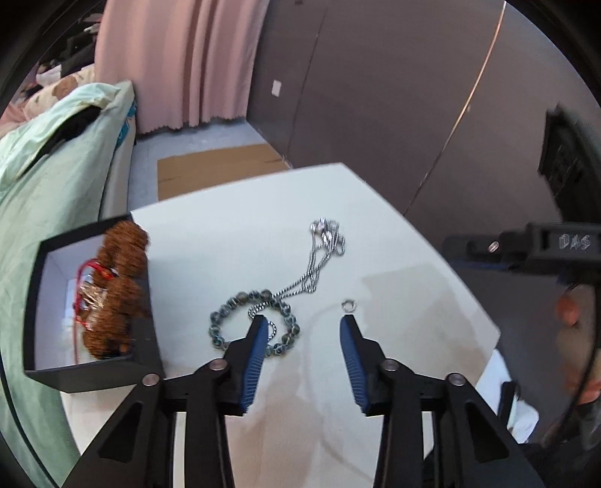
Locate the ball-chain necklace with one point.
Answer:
(319,255)

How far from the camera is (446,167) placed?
0.49m

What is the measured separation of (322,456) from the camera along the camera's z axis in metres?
0.12

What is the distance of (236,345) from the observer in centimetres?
9.1

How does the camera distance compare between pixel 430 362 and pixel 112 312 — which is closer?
pixel 112 312

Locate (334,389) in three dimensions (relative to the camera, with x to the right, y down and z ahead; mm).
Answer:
(24, 97, 155)

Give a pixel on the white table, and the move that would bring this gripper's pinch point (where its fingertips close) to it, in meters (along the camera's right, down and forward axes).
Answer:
[394,233], offset (0.119, -0.070, 0.149)

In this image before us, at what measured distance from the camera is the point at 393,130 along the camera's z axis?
1.955 feet

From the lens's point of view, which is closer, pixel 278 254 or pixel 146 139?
pixel 278 254

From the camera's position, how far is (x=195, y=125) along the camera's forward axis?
4.080 feet

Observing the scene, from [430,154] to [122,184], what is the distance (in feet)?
3.25

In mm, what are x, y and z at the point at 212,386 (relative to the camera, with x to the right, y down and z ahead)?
(-30, 42, 65)

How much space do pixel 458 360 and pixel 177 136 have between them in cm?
168.8

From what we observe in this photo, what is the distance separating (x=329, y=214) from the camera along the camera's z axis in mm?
275

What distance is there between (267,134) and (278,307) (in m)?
1.36

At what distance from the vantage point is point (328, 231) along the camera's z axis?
0.824ft

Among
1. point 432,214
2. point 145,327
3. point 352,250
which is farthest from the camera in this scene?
point 432,214

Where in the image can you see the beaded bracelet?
[242,298]

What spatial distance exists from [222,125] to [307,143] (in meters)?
0.82

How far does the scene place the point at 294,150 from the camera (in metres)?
1.08
